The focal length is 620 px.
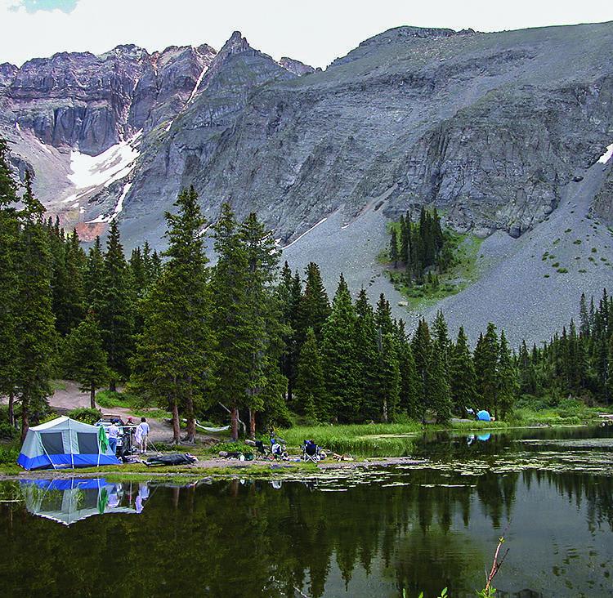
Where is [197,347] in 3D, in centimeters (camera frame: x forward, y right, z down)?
(3809, -673, 300)

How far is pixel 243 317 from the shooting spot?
41.2m

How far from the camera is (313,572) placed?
13.2 metres

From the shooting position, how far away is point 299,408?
57.0 m

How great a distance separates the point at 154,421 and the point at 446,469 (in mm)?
23250

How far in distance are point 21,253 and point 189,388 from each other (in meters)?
12.9

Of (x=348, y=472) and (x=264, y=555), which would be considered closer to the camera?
(x=264, y=555)

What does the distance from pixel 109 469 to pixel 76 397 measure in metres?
25.9

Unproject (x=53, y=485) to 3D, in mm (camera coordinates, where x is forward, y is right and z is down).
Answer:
(25047, -10266, 7579)

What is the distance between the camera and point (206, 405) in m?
39.6

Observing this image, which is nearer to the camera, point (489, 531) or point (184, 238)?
point (489, 531)

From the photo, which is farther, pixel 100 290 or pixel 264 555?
pixel 100 290

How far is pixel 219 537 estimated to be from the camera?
52.9 feet

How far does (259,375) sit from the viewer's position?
40469mm

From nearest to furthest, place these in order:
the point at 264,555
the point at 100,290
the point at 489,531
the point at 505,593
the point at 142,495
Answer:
the point at 505,593 < the point at 264,555 < the point at 489,531 < the point at 142,495 < the point at 100,290

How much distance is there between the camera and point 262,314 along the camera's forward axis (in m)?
44.2

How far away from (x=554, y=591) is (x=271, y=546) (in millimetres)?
6513

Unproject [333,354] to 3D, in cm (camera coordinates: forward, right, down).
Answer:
(5944, 264, 539)

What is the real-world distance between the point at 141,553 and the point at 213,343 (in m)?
23.8

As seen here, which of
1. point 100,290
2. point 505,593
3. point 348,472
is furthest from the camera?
point 100,290

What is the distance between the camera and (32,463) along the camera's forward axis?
29.1 m

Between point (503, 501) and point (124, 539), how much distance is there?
12824 mm

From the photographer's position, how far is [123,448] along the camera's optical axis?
32.4m
